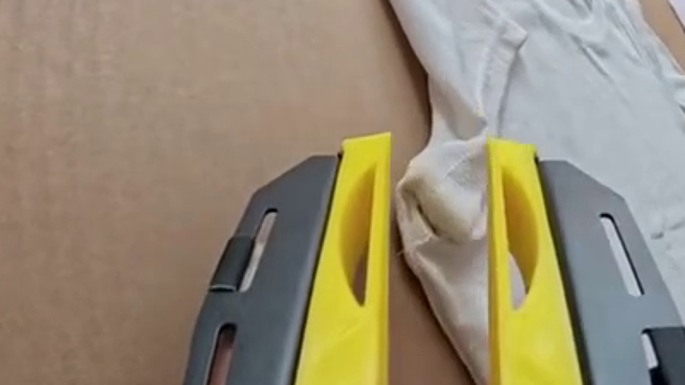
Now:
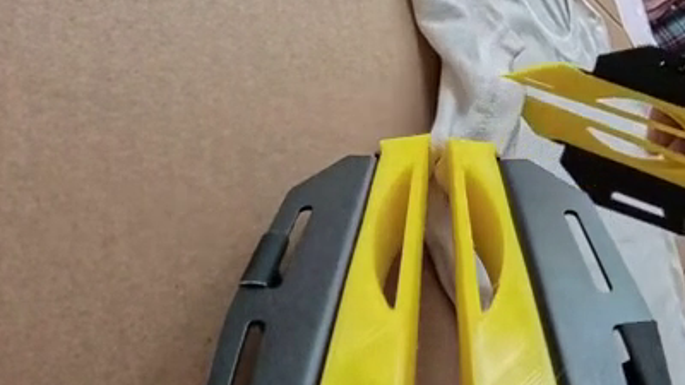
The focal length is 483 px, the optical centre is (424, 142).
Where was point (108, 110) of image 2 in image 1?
[52, 231]
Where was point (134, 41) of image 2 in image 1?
[70, 156]
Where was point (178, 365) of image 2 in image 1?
out of view
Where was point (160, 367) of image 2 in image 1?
out of view
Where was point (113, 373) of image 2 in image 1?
out of view
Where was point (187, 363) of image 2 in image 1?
out of view
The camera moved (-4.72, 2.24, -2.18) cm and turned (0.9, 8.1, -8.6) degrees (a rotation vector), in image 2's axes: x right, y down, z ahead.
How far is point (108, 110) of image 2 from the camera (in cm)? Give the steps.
Same point in image 1: (52, 231)
Lens distortion: too large to triangulate
Estimated depth ≈ 13.9 cm
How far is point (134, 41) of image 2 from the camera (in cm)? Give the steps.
Same point in image 1: (70, 156)
Lens distortion: too large to triangulate
Estimated depth ≈ 15.4 cm
